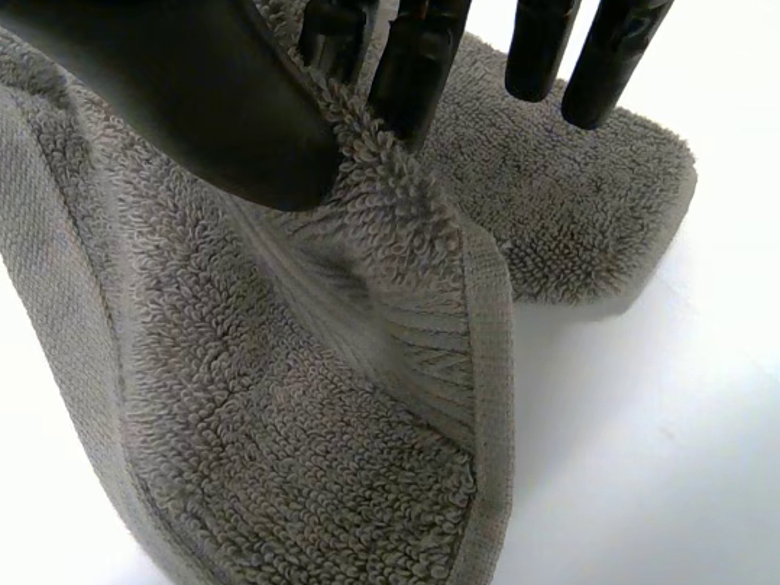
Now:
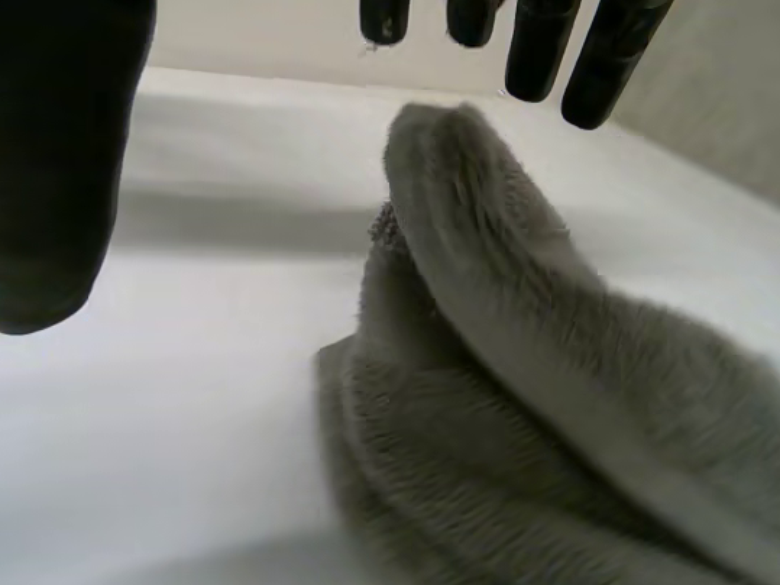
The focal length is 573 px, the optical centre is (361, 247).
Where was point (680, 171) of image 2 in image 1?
out of view
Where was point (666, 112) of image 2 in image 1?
out of view
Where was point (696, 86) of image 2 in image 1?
out of view
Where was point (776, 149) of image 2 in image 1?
out of view
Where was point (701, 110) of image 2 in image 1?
out of view
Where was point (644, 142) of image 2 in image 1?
out of view
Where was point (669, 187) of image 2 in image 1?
out of view
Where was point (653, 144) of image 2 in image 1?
out of view
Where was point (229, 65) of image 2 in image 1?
out of view
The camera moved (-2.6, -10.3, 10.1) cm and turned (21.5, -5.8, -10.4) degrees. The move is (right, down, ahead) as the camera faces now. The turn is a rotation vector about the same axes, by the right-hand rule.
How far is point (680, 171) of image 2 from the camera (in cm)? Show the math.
In image 1: out of view, so can't triangulate
Estimated depth ≈ 67.8 cm
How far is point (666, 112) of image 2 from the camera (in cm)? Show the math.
In image 1: out of view, so can't triangulate
Estimated depth ≈ 74.2 cm
